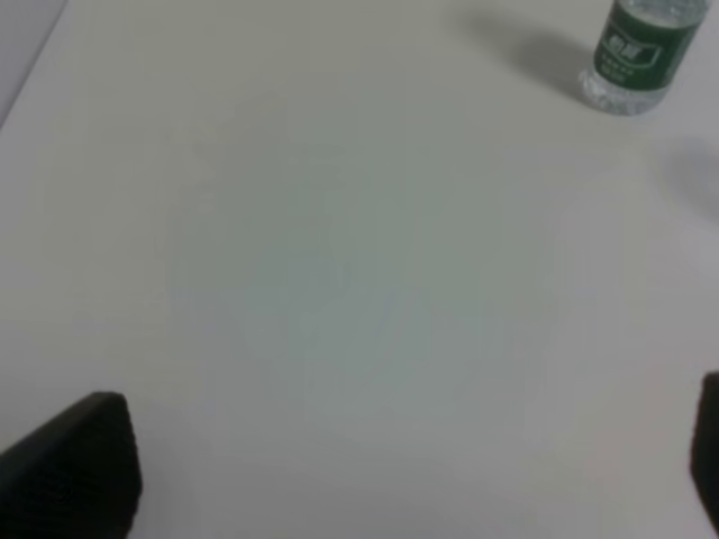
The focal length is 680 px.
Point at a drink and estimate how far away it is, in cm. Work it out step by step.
Pixel: (618, 100)
Endpoints: (602, 31), (678, 66)
Size in the image = √((678 − 602)² + (66 − 31)²) = 84 px
Real size ≈ 5.1 cm
Depth = focal length × real size / size in the image = 680 × 5.1 / 84 = 41.3 cm
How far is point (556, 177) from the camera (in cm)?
43.1
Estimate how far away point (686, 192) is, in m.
0.424
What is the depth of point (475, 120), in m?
0.459
